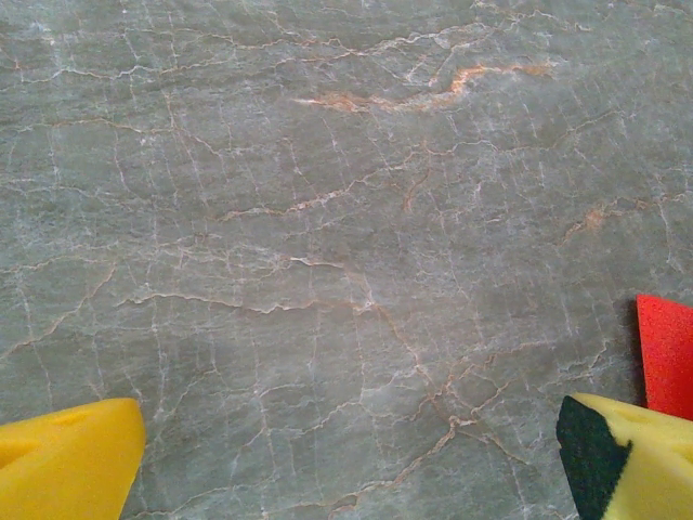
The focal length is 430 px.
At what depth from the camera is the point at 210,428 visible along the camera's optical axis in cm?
16.0

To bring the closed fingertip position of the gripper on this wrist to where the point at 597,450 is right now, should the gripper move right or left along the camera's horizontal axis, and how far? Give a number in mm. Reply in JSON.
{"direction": "right", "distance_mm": 47}

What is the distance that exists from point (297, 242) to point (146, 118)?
0.08 meters

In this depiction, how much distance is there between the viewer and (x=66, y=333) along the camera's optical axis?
0.15 m

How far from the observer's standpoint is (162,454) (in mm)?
153

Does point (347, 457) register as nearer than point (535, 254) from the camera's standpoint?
Yes

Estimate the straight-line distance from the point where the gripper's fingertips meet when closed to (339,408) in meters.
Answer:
0.09

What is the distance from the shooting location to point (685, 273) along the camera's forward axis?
0.877 ft

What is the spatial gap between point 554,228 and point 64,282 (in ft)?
0.79

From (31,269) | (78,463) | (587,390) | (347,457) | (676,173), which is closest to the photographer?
(78,463)

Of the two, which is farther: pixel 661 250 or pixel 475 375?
pixel 661 250

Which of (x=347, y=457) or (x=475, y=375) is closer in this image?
(x=347, y=457)

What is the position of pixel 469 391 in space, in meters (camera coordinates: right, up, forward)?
(0.060, -0.061, 0.199)

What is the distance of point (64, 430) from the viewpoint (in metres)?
0.08

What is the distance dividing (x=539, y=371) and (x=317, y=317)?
0.390ft

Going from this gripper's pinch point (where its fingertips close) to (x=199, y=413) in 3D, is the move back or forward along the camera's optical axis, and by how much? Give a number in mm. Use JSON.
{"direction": "forward", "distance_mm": 67}

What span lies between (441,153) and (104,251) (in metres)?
0.17

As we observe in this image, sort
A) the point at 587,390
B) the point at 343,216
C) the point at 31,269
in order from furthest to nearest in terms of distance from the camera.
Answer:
the point at 587,390 > the point at 343,216 > the point at 31,269

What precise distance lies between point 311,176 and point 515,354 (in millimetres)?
134

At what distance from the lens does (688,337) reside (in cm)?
23.5

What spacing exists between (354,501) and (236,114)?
17.4 cm

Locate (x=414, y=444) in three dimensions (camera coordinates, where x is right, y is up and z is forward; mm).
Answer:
(32, -80, 184)

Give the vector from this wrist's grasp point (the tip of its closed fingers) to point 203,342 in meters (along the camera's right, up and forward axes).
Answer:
(-0.055, 0.003, 0.073)

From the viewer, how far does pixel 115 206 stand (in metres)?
0.17

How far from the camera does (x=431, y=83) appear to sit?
0.23 metres

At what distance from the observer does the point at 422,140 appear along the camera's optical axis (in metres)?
0.22

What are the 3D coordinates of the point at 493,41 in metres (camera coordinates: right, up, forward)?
(0.093, 0.134, 0.259)
